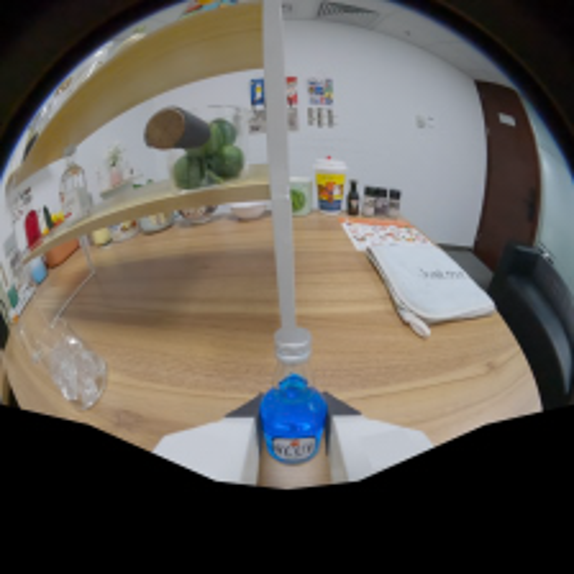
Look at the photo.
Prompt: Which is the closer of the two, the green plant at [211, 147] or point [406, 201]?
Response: The green plant at [211, 147], by the look of it.

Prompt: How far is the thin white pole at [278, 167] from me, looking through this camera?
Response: Depth: 11.2 cm.

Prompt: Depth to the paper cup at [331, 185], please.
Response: It's about 51.0 cm away.

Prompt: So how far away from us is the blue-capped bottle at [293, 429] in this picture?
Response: That's 8.9 cm.

